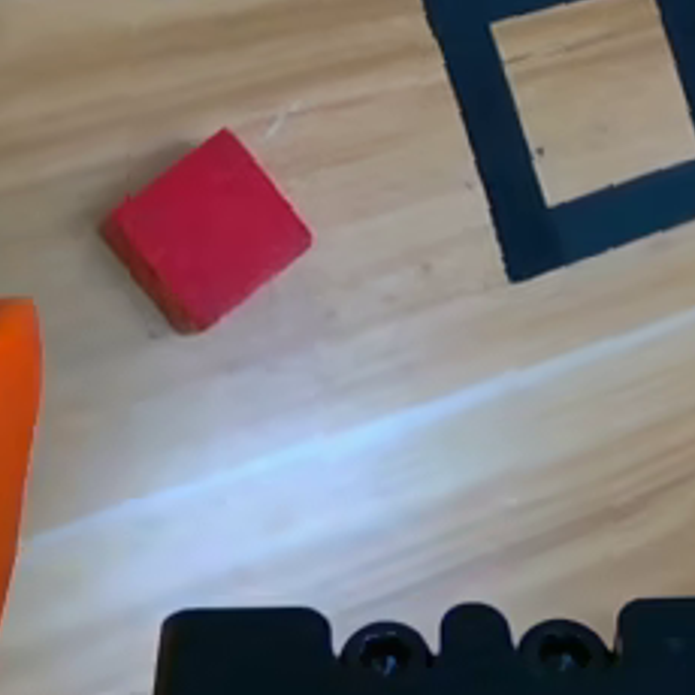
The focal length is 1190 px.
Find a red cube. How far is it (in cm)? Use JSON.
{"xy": [206, 234], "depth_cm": 31.5}
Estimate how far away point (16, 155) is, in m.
0.343
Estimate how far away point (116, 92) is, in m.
0.352
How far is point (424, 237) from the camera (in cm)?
37.4
